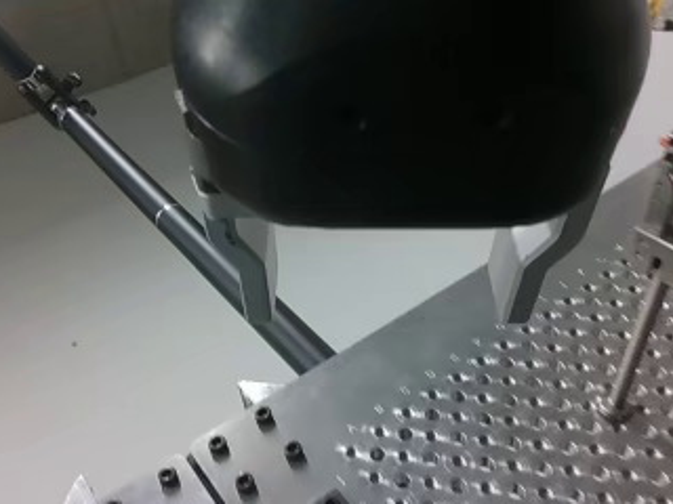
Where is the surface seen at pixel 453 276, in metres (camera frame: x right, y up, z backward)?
(0.272, -0.057, -1.489)

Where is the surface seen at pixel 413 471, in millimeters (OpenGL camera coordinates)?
(40, -116, -334)

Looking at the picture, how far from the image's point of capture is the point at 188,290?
1.620 metres

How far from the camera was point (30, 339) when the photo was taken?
154.0cm

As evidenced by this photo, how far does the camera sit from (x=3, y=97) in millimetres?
2123

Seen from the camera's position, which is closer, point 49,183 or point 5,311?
point 5,311

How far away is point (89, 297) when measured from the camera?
163.2cm

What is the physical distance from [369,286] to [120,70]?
4.123ft

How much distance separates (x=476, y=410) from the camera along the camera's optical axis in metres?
0.361

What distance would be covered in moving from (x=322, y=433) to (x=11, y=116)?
2.191 metres

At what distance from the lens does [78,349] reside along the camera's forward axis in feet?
4.943

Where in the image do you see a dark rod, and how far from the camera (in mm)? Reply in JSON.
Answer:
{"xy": [118, 179], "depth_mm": 630}

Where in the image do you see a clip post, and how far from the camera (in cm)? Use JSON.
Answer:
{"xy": [665, 253], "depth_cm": 27.5}

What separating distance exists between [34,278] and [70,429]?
52.3 centimetres

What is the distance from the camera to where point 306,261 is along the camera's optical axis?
1.559 m

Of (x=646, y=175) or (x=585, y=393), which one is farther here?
(x=646, y=175)

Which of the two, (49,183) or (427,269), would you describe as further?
(49,183)

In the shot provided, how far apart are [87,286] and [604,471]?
5.085ft

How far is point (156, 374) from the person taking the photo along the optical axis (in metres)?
1.423
